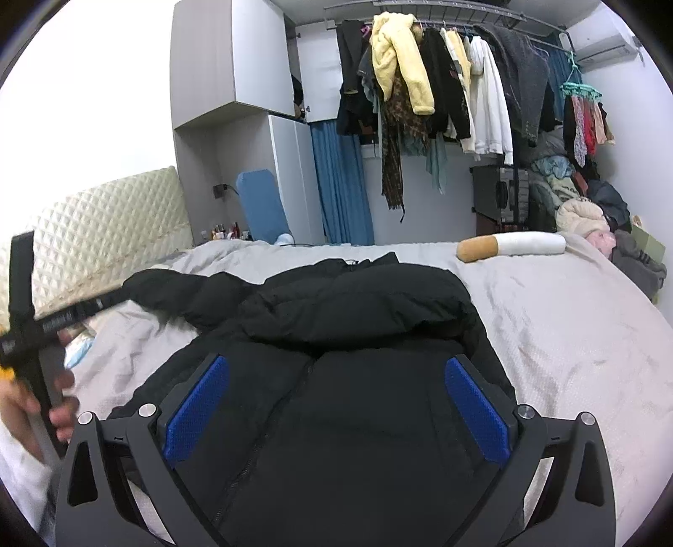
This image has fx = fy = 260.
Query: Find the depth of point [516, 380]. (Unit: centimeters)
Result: 26.8 cm
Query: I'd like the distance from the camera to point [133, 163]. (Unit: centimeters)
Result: 87.7 cm
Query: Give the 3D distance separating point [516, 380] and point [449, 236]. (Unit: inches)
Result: 81.9 in
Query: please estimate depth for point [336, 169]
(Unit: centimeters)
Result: 194.6 cm
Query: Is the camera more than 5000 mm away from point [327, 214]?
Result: No
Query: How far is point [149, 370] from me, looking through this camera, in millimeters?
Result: 392 mm
